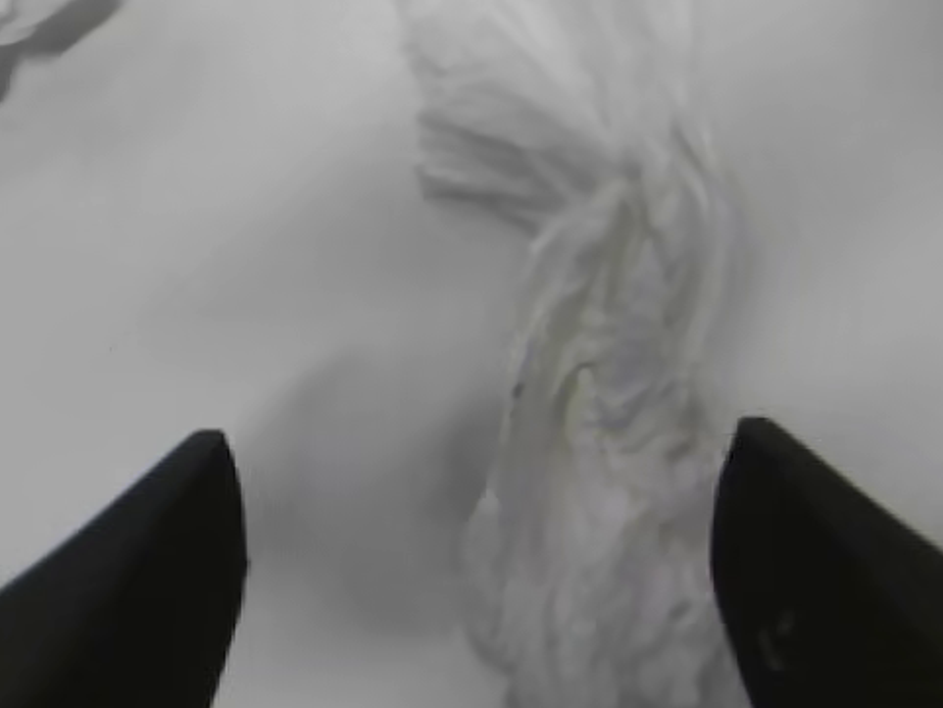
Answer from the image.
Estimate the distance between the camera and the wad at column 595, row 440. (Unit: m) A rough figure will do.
0.15 metres
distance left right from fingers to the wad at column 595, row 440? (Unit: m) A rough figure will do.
0.02 metres to the right
